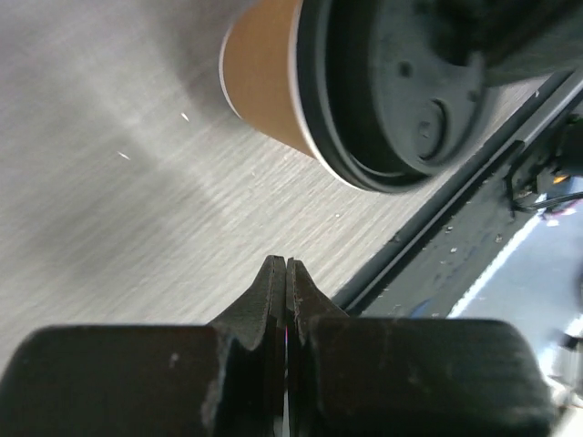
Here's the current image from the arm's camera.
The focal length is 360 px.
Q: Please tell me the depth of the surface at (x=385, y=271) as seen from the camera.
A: ~12.7 inches
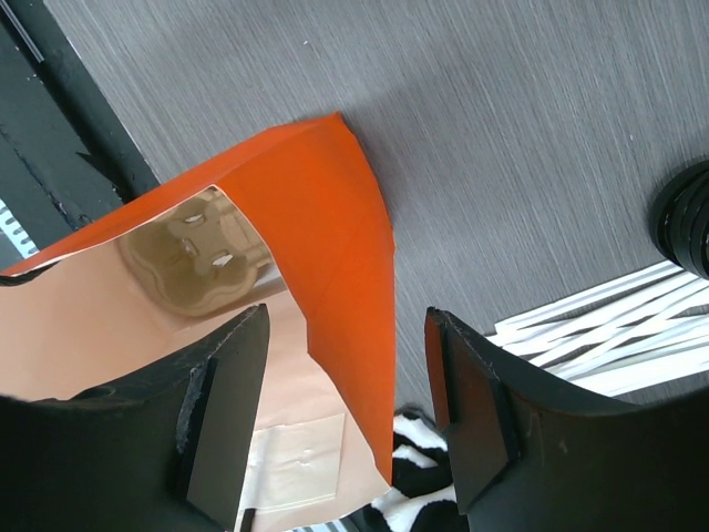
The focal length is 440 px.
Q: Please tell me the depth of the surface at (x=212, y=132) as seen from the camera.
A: ~14.4 inches
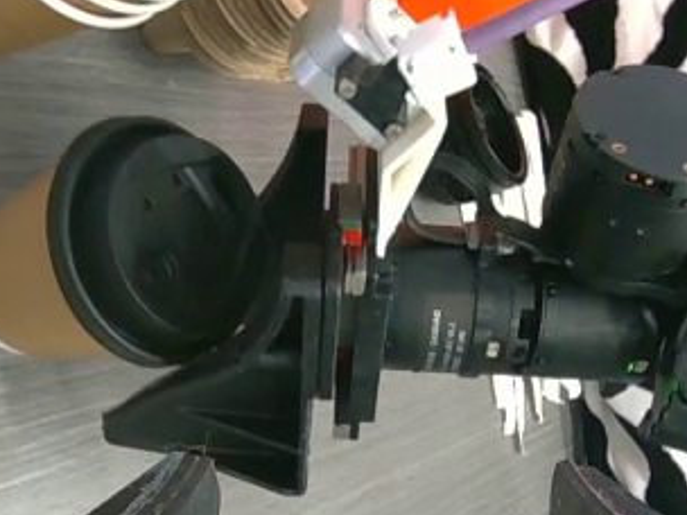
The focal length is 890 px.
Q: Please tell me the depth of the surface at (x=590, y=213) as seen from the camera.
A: ~11.3 inches
